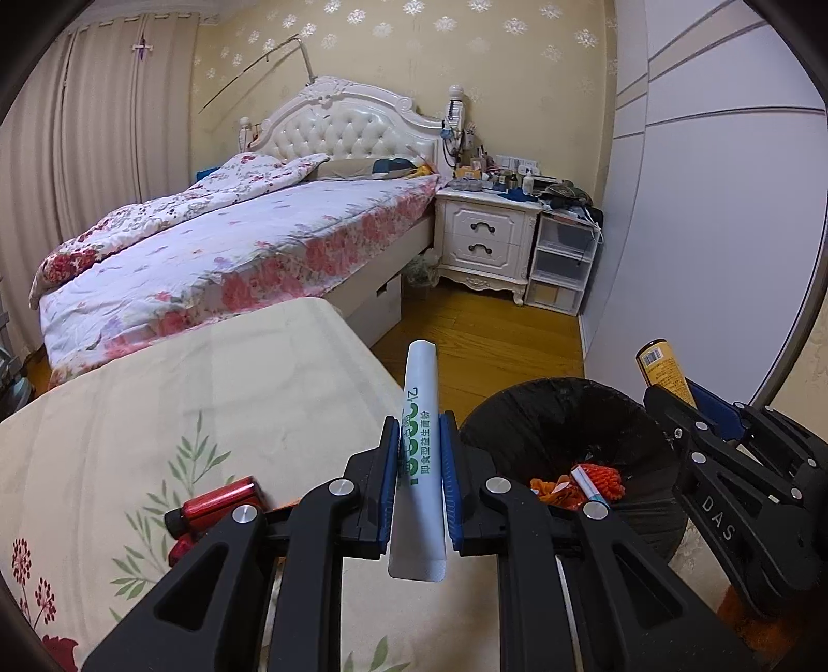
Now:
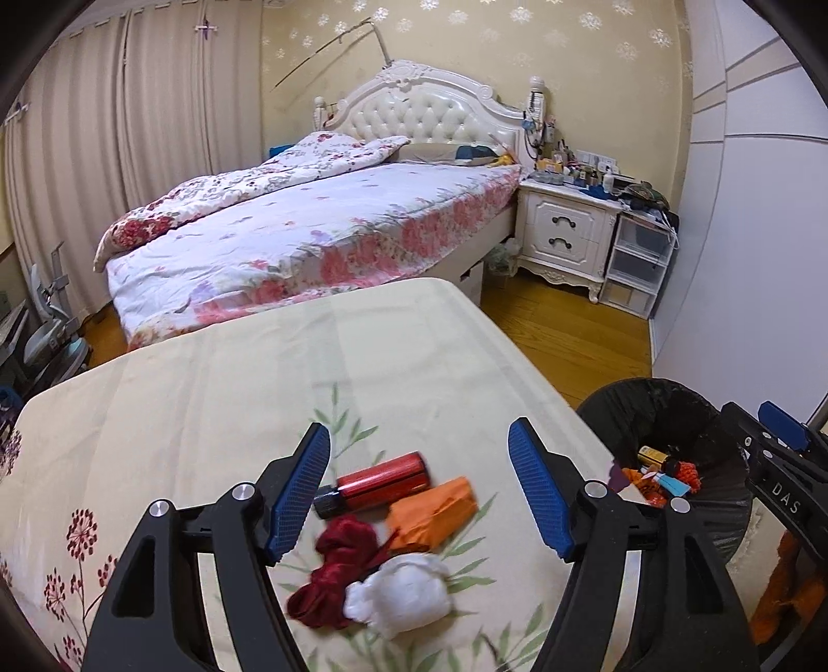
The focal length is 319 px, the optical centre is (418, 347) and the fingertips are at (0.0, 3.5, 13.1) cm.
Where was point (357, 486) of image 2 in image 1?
[198, 509]
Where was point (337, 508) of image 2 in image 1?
[184, 529]
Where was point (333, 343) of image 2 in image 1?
[206, 371]
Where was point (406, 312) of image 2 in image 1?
[276, 335]
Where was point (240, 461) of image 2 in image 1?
[127, 487]
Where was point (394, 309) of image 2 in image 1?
[266, 332]
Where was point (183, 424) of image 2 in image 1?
[86, 454]
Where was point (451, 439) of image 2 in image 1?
[296, 461]
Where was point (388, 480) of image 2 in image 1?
[222, 504]
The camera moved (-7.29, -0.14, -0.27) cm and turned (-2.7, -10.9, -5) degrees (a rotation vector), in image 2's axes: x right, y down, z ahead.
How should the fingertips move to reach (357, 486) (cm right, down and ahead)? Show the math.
Match in image 1: (198, 509)
Lens distortion: too large to triangulate
Depth ~ 16.4 cm
Right of the camera ~ -3.4 cm
Down from the camera ~ 7.8 cm
Offset = (right, down, depth) - fingertips = (-3.4, 7.8, 16.4) - (0.0, 3.5, 13.1) = (-3.4, 4.3, 3.3) cm
Between the fingers? no
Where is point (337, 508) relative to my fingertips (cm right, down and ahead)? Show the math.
Match in image 1: (184, 529)
Lens distortion: too large to triangulate
Depth ~ 15.8 cm
Right of the camera ~ -4.5 cm
Down from the camera ~ 9.0 cm
Offset = (right, down, depth) - fingertips = (-4.5, 9.0, 15.8) - (0.0, 3.5, 13.1) = (-4.5, 5.5, 2.7) cm
Between the fingers? no
